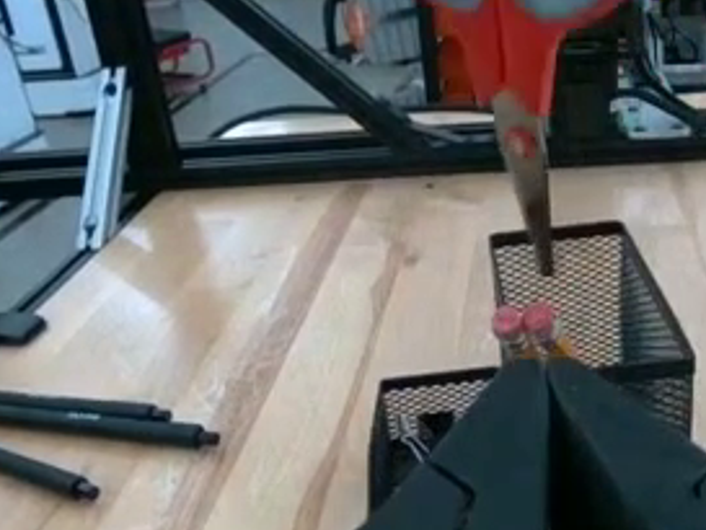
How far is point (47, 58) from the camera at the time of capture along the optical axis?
374.1cm

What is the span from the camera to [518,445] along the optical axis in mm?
78

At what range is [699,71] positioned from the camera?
2.023 meters

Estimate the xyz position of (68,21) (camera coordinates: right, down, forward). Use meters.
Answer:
(-1.177, -1.022, 3.678)

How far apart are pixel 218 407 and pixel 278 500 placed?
82 mm

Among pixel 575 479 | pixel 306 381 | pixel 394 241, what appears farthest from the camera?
pixel 394 241

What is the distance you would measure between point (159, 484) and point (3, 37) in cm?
359.3

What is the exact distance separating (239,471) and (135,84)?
41.4 centimetres

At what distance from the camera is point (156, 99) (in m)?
0.701

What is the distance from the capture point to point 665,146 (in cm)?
62.7

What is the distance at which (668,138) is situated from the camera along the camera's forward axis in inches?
24.58

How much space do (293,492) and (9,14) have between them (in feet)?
12.250

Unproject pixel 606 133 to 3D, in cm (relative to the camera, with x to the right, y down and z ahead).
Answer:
(20.2, -10.5, 64.8)

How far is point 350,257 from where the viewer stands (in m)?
0.557

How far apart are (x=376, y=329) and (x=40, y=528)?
190mm

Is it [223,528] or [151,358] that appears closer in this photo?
[223,528]

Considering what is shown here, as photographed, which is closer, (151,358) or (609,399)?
(609,399)

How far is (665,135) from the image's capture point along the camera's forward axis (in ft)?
2.090

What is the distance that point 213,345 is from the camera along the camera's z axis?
1.583 ft

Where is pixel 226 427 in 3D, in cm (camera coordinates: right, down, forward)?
(-5.8, 7.7, 40.9)

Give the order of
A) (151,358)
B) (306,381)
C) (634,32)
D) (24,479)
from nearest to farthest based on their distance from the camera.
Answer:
(24,479) → (306,381) → (151,358) → (634,32)

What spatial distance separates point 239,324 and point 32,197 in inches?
13.95
